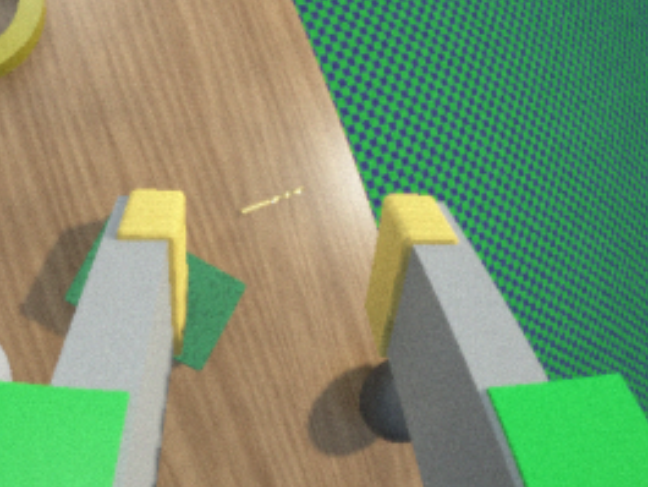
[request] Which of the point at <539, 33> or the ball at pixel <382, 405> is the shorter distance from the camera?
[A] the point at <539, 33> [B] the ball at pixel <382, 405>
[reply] B
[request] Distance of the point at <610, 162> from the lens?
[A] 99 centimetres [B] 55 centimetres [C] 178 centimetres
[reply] C
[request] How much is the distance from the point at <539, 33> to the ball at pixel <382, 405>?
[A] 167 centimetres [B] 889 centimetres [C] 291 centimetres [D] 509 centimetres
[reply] A
